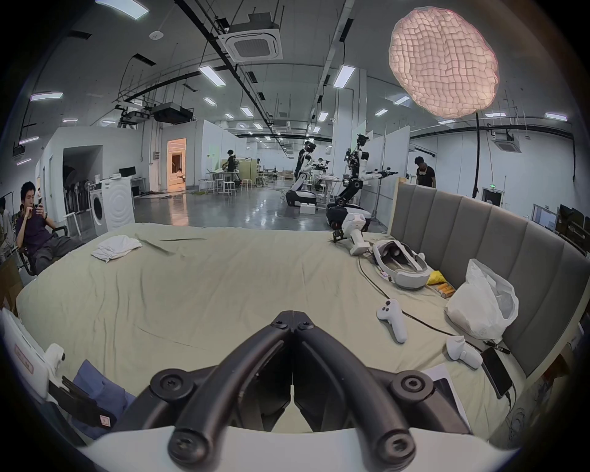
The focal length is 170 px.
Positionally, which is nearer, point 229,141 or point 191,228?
point 191,228

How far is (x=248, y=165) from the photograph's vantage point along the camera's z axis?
6.214 metres

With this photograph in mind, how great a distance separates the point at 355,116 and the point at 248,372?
662.7cm

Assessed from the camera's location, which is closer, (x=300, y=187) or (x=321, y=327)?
(x=321, y=327)

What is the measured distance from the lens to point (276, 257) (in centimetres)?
68.9

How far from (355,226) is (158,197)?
6411 millimetres

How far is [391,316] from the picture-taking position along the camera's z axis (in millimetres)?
370

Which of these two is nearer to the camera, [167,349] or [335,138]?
[167,349]

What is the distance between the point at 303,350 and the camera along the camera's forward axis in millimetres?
72

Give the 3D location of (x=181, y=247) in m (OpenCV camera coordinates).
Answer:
(-0.517, 0.052, 0.682)

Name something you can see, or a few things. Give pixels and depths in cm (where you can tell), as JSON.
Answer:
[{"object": "shirt", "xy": [96, 392]}, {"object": "headset", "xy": [399, 264], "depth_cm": 64.8}, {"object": "white plastic bag", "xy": [481, 306]}]

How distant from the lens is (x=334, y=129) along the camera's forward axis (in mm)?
5175

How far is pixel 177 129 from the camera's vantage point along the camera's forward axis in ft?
16.958

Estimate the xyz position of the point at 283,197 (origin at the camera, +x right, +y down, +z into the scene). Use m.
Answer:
(-0.335, -1.145, 5.013)

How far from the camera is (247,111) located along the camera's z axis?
19.246ft

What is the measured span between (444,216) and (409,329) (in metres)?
0.519

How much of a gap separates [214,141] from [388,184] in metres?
6.665

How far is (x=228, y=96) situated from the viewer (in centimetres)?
518.6
